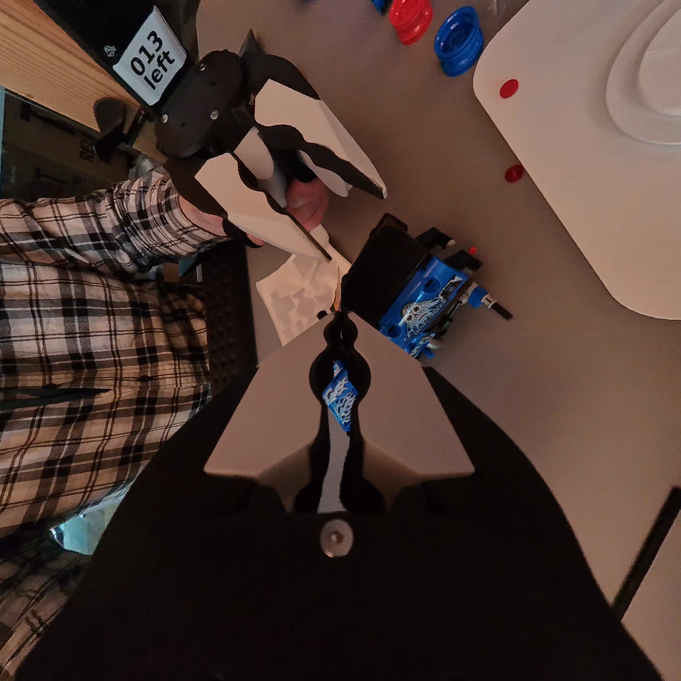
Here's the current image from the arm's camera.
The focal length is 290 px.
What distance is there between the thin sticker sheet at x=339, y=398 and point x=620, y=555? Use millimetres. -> 182 mm
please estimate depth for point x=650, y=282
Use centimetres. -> 15.2 cm
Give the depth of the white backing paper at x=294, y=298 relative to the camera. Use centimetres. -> 32.4 cm
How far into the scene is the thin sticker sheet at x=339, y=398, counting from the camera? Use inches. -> 8.4 in
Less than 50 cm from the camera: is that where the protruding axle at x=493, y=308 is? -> yes
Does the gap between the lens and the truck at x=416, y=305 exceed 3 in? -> yes
